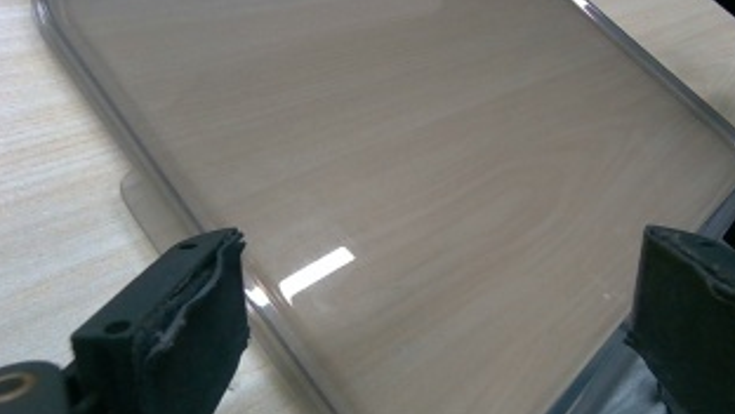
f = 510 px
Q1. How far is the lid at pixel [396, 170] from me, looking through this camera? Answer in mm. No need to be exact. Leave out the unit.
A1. 197

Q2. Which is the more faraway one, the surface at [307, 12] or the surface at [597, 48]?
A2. surface at [597, 48]

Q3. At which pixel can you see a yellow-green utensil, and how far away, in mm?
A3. Not in view

